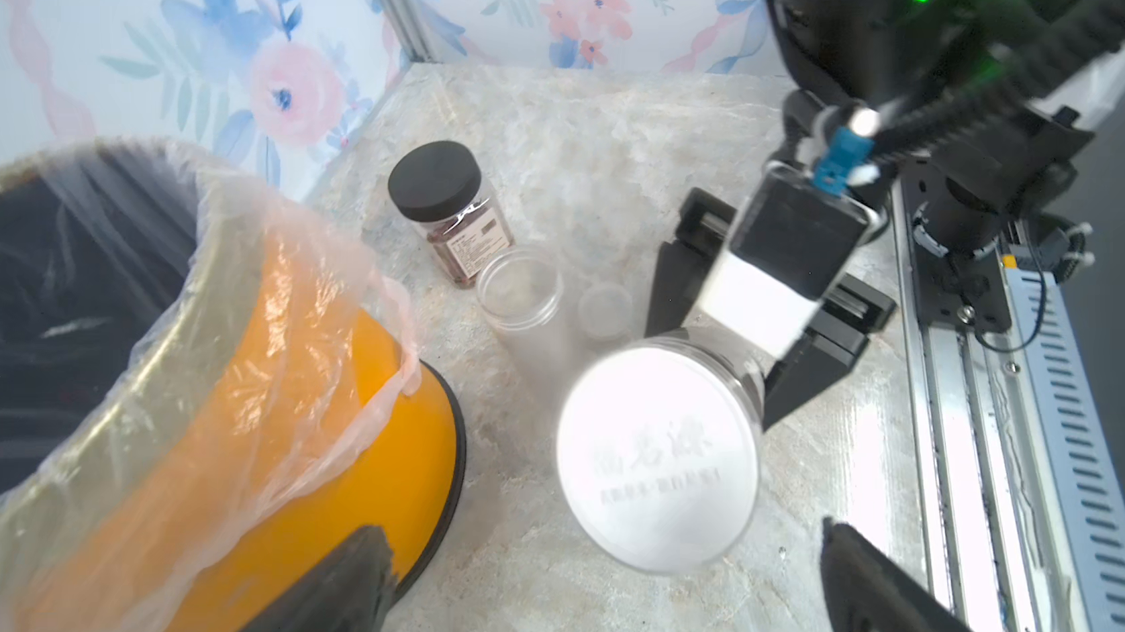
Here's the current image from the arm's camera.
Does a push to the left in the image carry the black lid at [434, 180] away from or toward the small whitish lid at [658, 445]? Away from
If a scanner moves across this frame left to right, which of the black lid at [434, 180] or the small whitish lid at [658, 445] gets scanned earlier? The black lid
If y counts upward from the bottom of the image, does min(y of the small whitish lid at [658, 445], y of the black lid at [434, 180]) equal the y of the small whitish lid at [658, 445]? Yes
